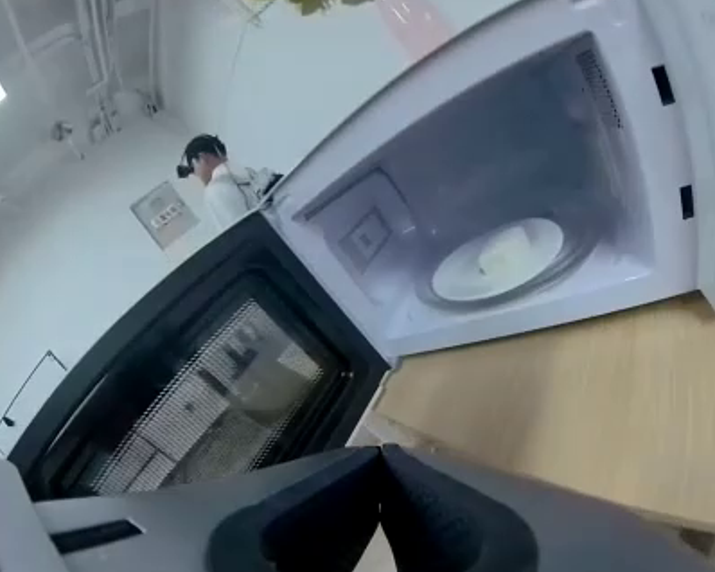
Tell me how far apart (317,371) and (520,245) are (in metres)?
0.252

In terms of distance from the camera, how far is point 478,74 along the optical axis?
134 mm

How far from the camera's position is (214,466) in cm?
19.0

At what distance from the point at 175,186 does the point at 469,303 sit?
322.8cm

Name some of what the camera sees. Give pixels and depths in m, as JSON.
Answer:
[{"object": "plate", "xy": [500, 261], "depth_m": 0.259}]

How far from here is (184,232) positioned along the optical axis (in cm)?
253.7

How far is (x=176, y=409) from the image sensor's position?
186mm

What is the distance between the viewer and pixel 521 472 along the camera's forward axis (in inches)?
5.85

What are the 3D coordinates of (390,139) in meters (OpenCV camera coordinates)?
(0.022, -0.105, 0.184)

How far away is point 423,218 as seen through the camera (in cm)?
49.2

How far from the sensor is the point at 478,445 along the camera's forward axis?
189 millimetres

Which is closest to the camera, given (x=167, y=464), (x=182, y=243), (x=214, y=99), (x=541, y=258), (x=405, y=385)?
(x=167, y=464)

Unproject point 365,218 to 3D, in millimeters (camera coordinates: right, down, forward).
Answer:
(11, -100, 399)

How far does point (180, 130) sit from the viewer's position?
2610 mm

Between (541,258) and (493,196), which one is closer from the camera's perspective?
(541,258)

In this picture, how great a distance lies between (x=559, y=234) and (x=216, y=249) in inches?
12.78

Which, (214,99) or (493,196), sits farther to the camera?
(214,99)

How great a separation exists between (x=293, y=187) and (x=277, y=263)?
74 millimetres
